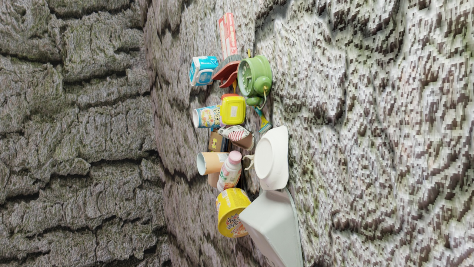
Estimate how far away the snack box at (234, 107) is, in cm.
109.1
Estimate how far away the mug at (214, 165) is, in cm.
116.7
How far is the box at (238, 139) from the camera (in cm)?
108.1
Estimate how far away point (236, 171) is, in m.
1.190
